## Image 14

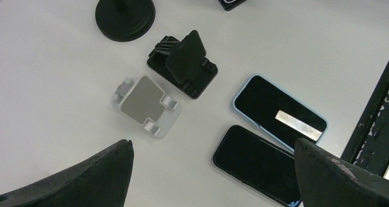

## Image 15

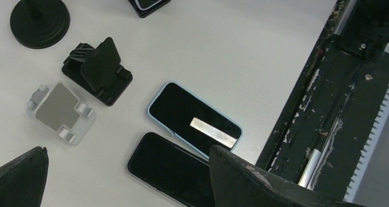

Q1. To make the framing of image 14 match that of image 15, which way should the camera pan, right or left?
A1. right

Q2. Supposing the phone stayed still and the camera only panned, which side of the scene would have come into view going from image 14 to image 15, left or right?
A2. right

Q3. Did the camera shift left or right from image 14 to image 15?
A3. right

